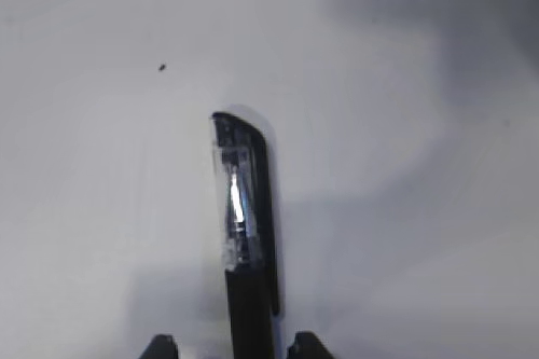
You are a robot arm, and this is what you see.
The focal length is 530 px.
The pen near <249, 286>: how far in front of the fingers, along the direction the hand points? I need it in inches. approximately 0.6 in
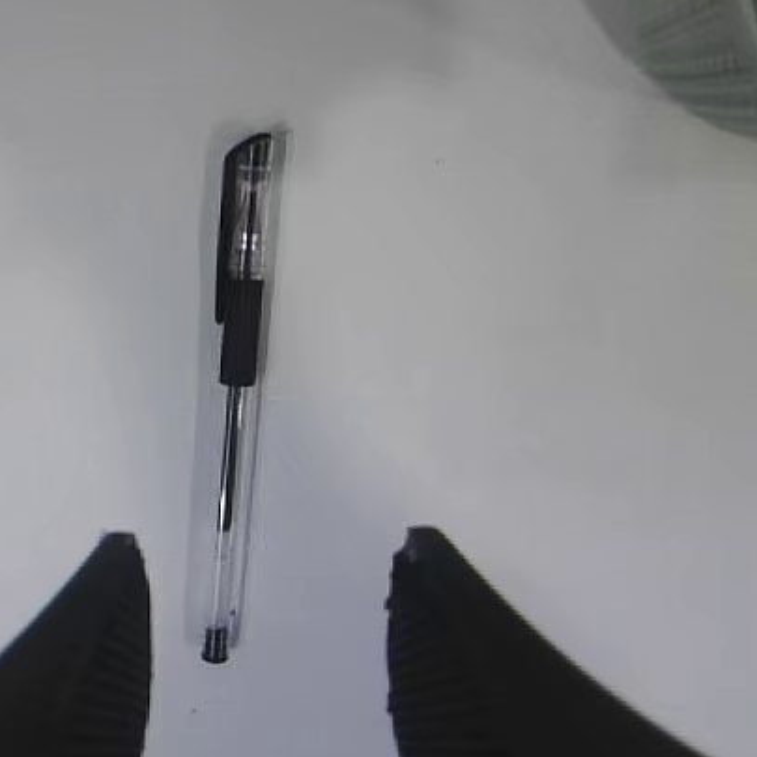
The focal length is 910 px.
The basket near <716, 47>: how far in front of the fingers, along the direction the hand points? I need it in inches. approximately 2.8 in
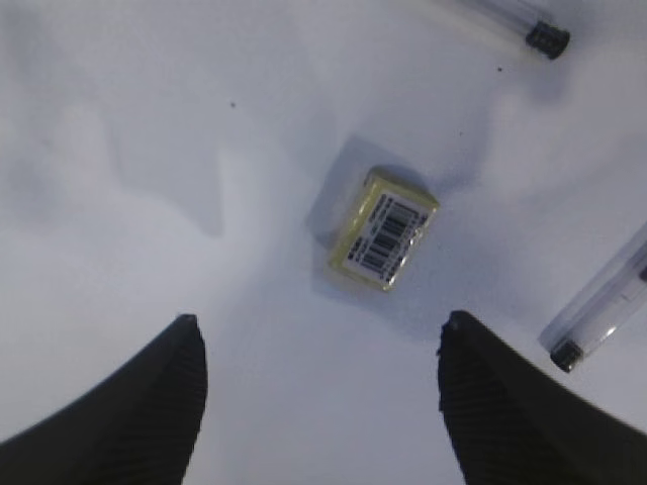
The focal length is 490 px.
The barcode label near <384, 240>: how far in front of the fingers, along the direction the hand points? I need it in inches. approximately 1.3 in
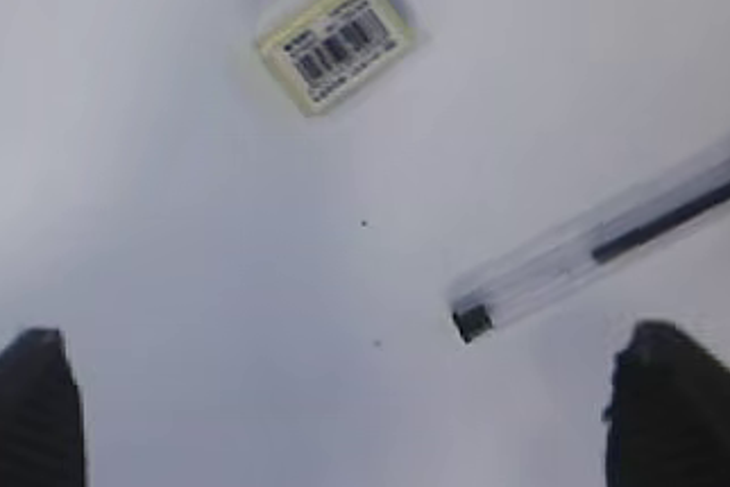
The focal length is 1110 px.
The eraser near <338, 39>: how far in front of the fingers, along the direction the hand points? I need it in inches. approximately 5.6 in
